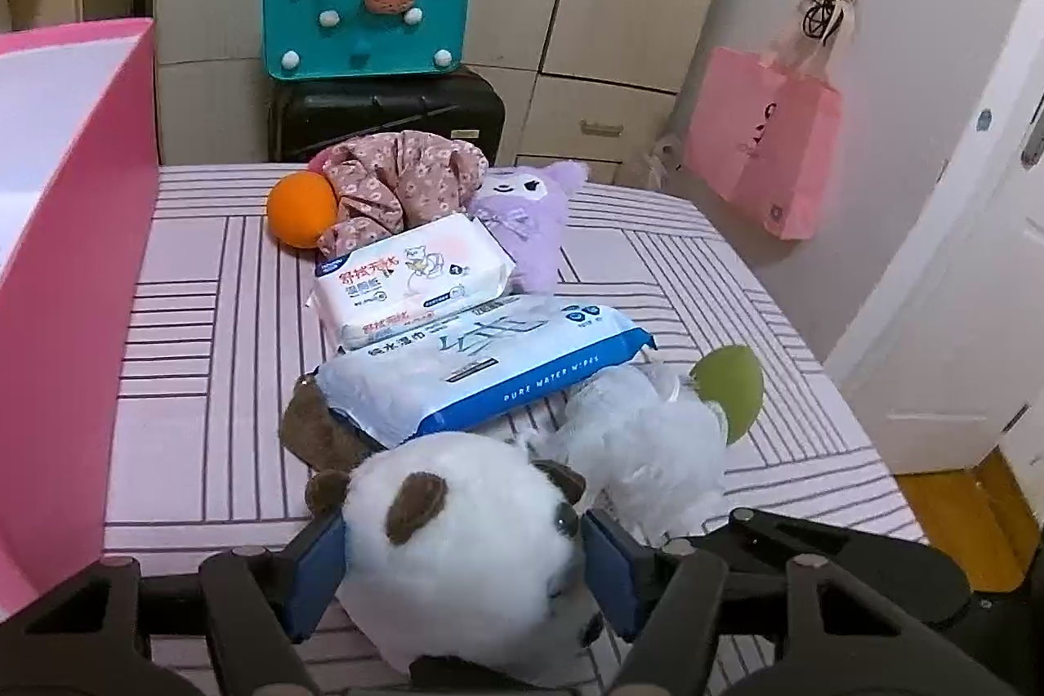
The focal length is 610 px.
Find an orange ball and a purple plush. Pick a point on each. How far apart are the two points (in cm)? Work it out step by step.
Orange ball: at (302, 208), depth: about 28.8 cm
Purple plush: at (533, 220), depth: about 31.6 cm
Difference across the image: about 11.7 cm
Depth difference = 31.6 - 28.8 = 2.8 cm
Straight-line distance = sqrt(difference across the image^2 + depth difference^2) = sqrt(11.7^2 + 2.8^2) = 12.0 cm
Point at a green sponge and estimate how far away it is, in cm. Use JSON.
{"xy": [729, 384], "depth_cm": 25.1}
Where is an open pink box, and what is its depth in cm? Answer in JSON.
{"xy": [68, 286], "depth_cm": 16.3}
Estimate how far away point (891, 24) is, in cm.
62.4
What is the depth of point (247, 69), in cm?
89.8
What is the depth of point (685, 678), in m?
0.061
